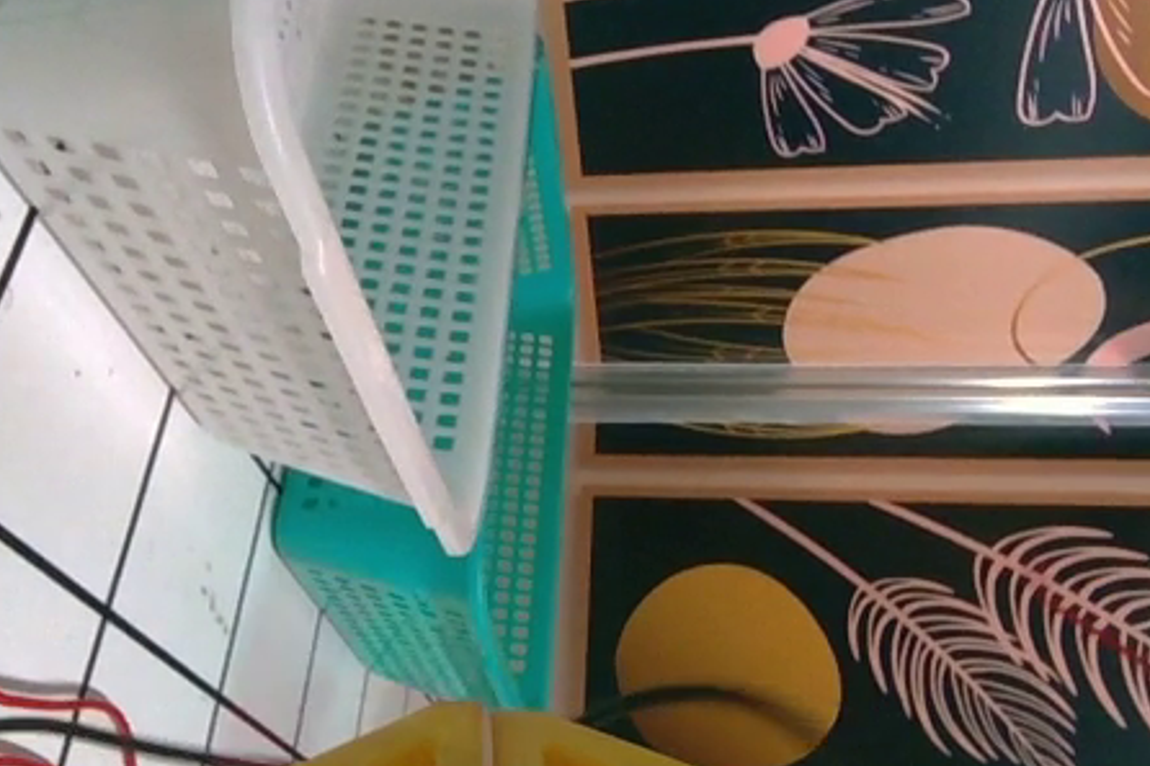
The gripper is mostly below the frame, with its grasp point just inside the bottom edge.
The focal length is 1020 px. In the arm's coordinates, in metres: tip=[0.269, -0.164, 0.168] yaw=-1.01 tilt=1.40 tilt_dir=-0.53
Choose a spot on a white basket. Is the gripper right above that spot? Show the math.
White basket: at (259, 114)
Where the gripper would land: left of the picture
Error right in the picture ≈ 0.089 m
Error up in the picture ≈ 0.085 m
Picture right, in the arm's axes = (cos(yaw), sin(yaw)) = (cos(-1.01), sin(-1.01)) = (0.532, -0.847)
Picture up, in the arm's axes = (-sin(yaw), cos(yaw)) = (0.847, 0.532)
Move = error right × picture right + error up × picture up = 0.089 × (0.532, -0.847) + 0.085 × (0.847, 0.532) = (0.119, -0.030) m
Goal = tip + move = (0.269, -0.164) + (0.119, -0.030) = (0.388, -0.194) m
Distance to move = √(0.119² + (-0.030)²) = 0.123 m
Lined up (within 0.02 m)? 0.123 ≥ 0.02, so no
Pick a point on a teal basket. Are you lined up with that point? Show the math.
Teal basket: at (452, 628)
Where the gripper would land: left of the picture
Error right in the picture ≈ 0.350 m
Error up in the picture ≈ -0.074 m
Picture right, in the arm's axes = (cos(yaw), sin(yaw)) = (cos(-1.01), sin(-1.01)) = (0.532, -0.847)
Picture up, in the arm's axes = (-sin(yaw), cos(yaw)) = (0.847, 0.532)
Move = error right × picture right + error up × picture up = 0.350 × (0.532, -0.847) + (-0.074) × (0.847, 0.532) = (0.124, -0.336) m
Goal = tip + move = (0.269, -0.164) + (0.124, -0.336) = (0.393, -0.500) m
Distance to move = √(0.124² + (-0.336)²) = 0.358 m
Lined up (within 0.02 m)? 0.358 ≥ 0.02, so no
